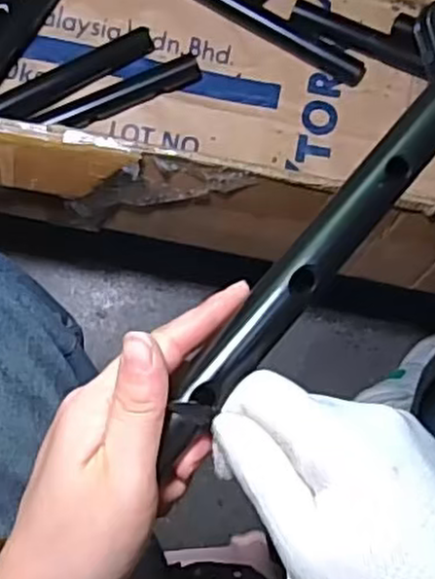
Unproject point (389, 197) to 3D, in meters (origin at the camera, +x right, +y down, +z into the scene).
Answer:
(0.074, -0.040, 0.323)

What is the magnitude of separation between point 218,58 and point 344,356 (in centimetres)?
39.1

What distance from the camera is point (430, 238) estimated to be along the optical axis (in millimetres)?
578

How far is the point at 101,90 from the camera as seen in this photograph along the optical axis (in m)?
0.63

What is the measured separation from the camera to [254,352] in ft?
1.02

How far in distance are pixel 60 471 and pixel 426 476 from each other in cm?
13.5

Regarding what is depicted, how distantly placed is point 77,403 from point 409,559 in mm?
133

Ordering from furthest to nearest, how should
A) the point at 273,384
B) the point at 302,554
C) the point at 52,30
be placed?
the point at 52,30 → the point at 273,384 → the point at 302,554

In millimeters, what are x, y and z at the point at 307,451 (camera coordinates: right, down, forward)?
(33, 60, 276)

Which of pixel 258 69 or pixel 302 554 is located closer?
pixel 302 554

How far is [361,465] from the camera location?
10.58 inches

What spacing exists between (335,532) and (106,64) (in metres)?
0.49

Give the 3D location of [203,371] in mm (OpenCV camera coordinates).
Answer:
(-6, 34, 308)

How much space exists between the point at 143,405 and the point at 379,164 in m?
0.15

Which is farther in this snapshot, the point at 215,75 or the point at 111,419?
the point at 215,75

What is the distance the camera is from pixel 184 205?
1.862ft

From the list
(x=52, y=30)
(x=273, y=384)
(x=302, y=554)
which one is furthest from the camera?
(x=52, y=30)

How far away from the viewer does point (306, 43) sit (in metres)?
0.66

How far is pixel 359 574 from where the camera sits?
25.9cm

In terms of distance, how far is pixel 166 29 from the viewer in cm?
65.7

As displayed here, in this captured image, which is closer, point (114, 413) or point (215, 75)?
point (114, 413)

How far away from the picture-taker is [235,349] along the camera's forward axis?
30.8cm
